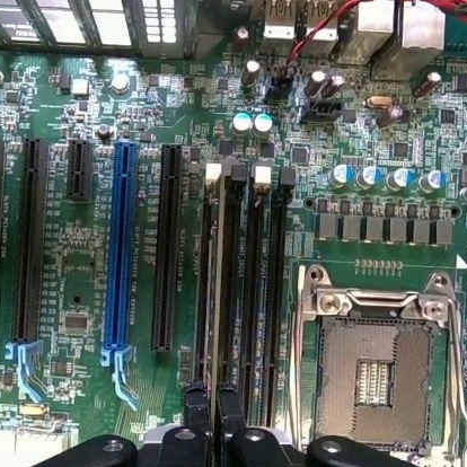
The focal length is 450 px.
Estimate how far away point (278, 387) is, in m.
0.197
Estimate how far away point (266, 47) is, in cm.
19.5
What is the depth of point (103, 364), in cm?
18.5
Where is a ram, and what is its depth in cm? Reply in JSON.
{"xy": [212, 283], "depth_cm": 19.8}
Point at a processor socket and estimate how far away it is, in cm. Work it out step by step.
Position in the image: (376, 367)
Endpoints: (292, 363), (462, 371)
Size in pixels = √((462 - 292)² + (371 - 363)²) = 170 px
Actual size ≈ 7.7 cm
Depth = focal length × actual size / size in pixels = 450 × 7.7 / 170 = 20.4 cm
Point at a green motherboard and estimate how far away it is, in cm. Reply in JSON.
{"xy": [73, 225], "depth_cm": 20.2}
